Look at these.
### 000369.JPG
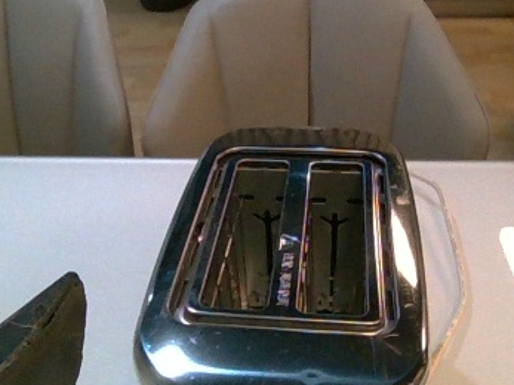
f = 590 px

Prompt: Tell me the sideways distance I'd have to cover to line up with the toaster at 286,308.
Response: Probably 0.4 cm to the left.

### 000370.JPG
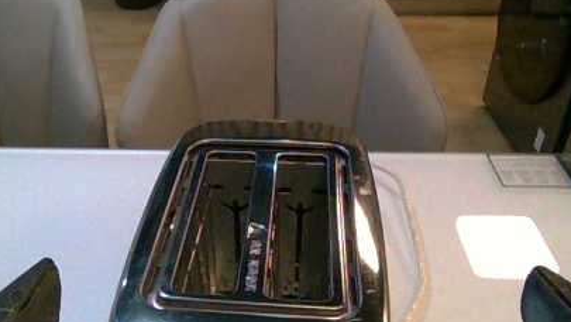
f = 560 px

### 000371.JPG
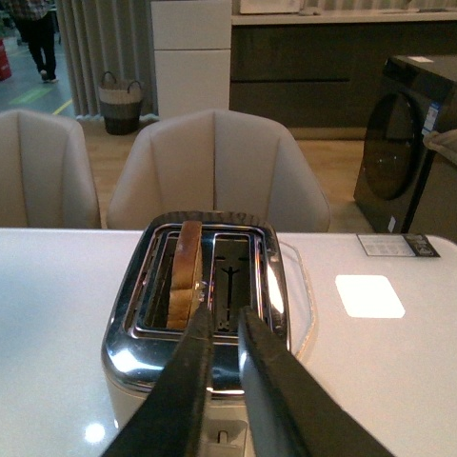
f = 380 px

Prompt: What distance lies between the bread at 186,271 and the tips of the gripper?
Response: About 22.6 cm from the bread at 186,271.

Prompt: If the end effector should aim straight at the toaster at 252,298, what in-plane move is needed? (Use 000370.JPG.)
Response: The move is 0.4 cm to the left and 14.9 cm down.

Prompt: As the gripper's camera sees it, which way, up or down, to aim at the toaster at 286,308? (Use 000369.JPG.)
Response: Down, toward the toaster at 286,308.

